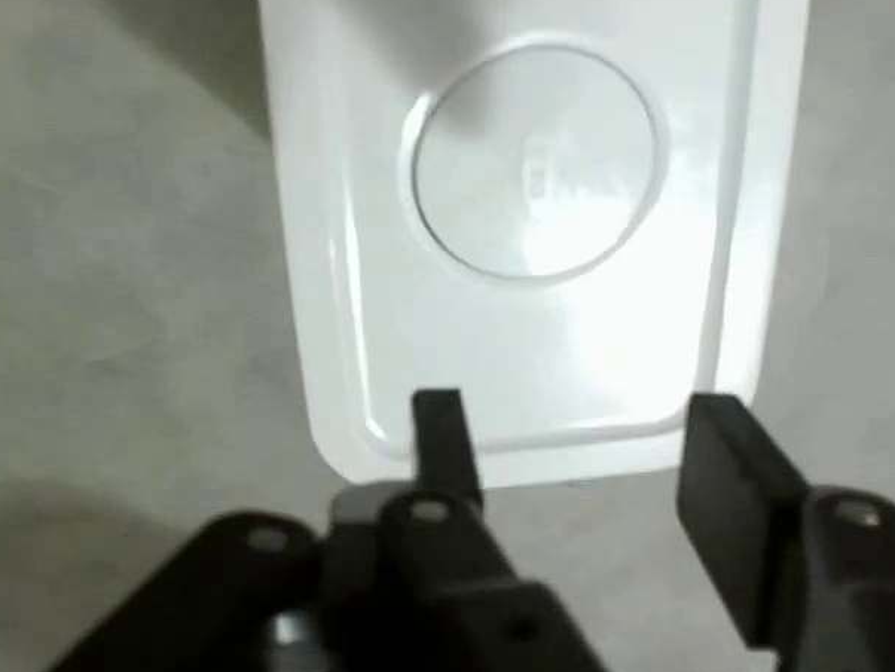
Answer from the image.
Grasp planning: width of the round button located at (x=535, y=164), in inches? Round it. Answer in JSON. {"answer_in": 2}
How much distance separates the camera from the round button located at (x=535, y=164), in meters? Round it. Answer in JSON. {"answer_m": 0.23}
